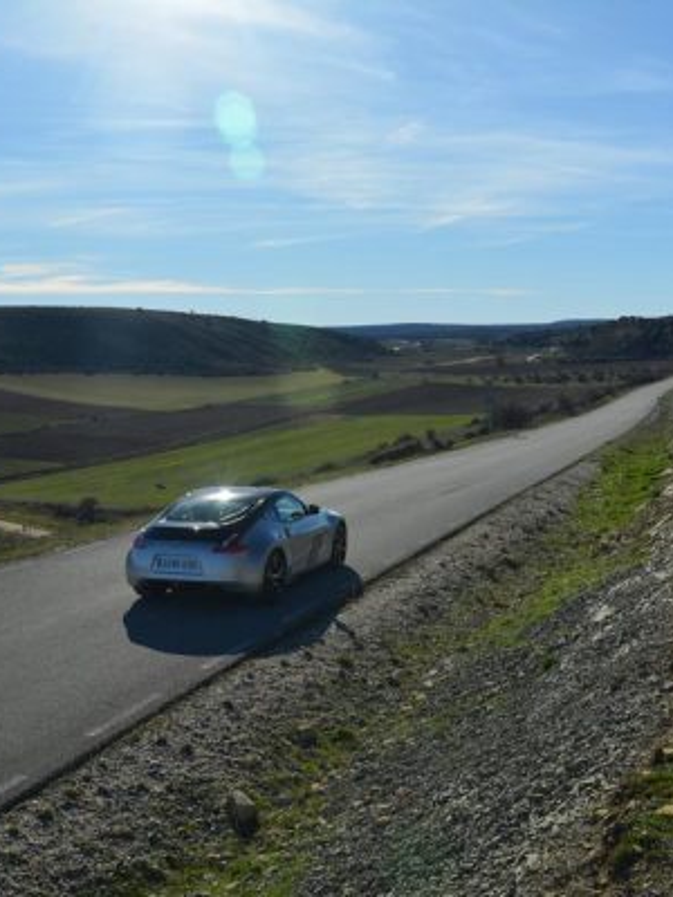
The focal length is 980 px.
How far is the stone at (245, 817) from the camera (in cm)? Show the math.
Edges: (232, 791), (252, 836)
Physical span ≈ 33.8 cm
Apparent span = sqrt((252 - 232)^2 + (836 - 791)^2) = 49 px
Depth = focal length * physical span / apparent span = 980 * 33.8 / 49 = 676.0 cm
